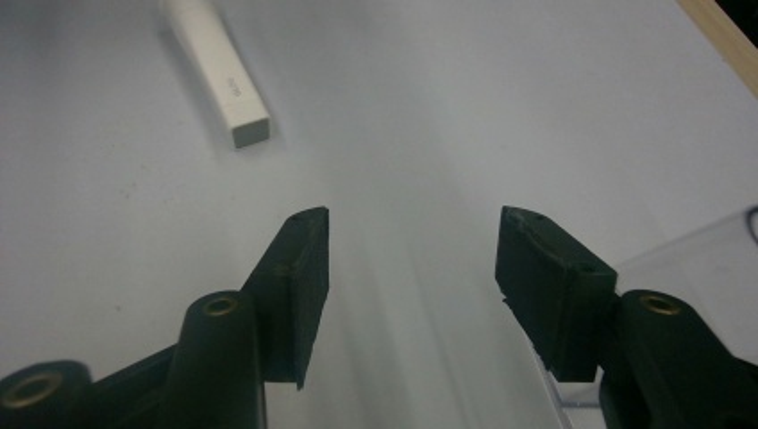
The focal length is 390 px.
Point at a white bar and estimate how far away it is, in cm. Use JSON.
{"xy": [218, 75], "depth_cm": 18.0}
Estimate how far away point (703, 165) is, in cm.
24.3
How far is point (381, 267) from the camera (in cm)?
17.5
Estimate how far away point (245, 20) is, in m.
0.23
